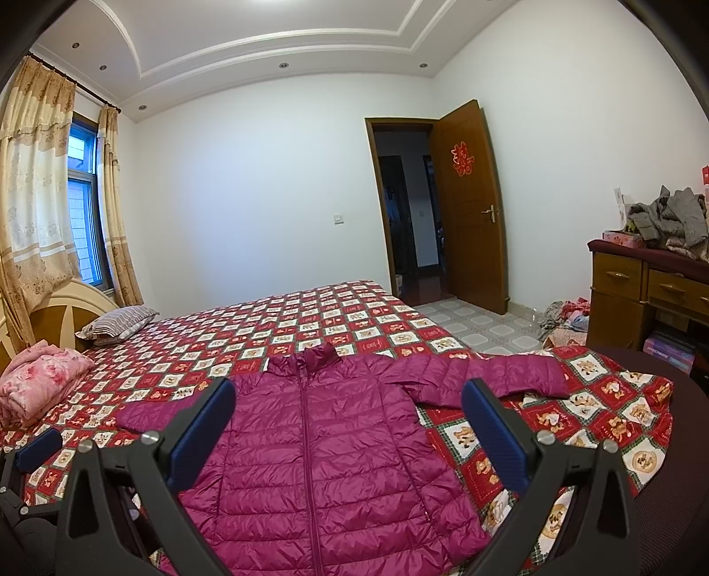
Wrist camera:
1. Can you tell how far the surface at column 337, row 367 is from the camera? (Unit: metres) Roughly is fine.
0.7m
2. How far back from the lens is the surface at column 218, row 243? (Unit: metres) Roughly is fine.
2.2m
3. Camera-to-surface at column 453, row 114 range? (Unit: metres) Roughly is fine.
2.0m
